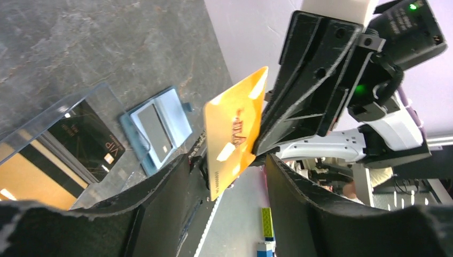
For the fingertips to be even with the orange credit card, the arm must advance 0.6 in.
